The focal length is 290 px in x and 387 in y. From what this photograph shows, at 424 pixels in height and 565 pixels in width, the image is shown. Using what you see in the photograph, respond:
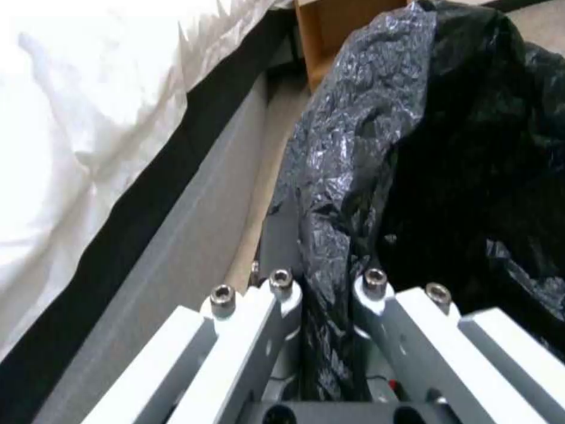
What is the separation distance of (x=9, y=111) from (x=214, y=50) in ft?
1.447

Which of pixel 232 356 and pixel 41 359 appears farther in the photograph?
pixel 41 359

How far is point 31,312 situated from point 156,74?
0.294m

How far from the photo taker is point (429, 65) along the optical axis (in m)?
0.121

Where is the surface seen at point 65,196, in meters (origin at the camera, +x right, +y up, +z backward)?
(-0.256, 0.014, -0.339)

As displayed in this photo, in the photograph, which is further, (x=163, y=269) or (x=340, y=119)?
(x=163, y=269)

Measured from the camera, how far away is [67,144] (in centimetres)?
34.1

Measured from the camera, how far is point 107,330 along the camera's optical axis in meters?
0.424

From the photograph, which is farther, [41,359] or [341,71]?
[41,359]

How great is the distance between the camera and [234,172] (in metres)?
0.762

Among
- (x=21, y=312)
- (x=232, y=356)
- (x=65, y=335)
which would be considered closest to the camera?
(x=232, y=356)

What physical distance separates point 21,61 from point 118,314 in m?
0.275

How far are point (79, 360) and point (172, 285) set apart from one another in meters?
0.165

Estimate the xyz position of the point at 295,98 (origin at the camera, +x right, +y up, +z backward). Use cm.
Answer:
(5.9, 37.6, -128.9)

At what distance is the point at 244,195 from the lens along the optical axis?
0.804m

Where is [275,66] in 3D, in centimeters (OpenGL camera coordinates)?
(-4.0, 58.0, -154.7)

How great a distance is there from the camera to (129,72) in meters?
0.416

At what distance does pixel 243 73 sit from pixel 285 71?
740 millimetres

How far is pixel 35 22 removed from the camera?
0.315 metres

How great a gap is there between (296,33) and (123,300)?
1278 mm

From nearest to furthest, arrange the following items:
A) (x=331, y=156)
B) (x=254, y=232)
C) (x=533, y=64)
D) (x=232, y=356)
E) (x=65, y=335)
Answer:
(x=232, y=356), (x=331, y=156), (x=533, y=64), (x=65, y=335), (x=254, y=232)

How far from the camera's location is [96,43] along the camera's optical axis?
0.372 m

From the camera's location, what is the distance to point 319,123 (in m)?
0.119
